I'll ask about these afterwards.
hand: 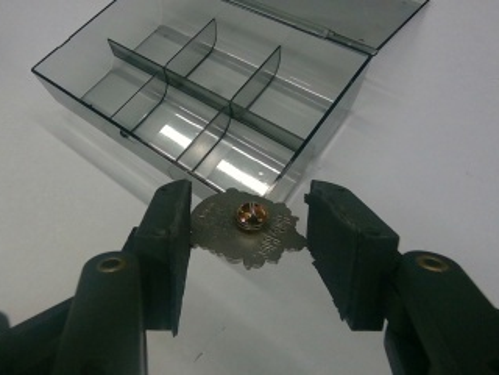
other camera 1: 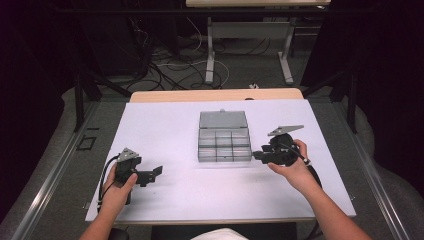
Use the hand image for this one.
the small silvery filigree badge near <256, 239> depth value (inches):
4
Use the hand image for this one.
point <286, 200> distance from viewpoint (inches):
8
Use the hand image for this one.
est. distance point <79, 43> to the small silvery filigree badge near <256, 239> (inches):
8
